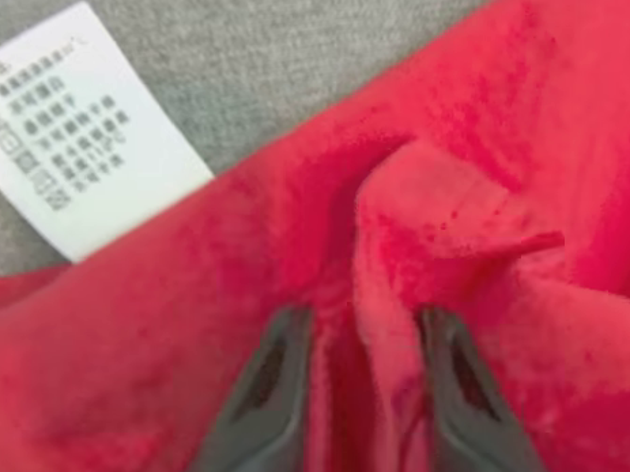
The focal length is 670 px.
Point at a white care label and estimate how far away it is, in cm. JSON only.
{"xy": [53, 117], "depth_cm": 9.9}
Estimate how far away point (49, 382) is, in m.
0.092
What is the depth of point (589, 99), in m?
0.116
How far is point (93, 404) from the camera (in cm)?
9.4
